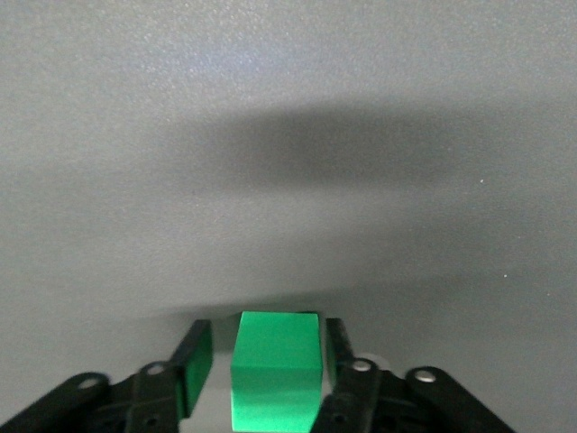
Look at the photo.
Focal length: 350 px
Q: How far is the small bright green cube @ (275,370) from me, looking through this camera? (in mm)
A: 131 millimetres
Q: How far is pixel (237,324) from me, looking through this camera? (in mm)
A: 163 millimetres
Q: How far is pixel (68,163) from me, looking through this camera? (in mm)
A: 138 millimetres
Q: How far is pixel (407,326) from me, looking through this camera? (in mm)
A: 162 millimetres
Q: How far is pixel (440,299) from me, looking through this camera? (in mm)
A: 156 millimetres
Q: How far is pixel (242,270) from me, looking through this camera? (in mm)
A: 153 millimetres
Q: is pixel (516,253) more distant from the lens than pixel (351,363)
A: Yes
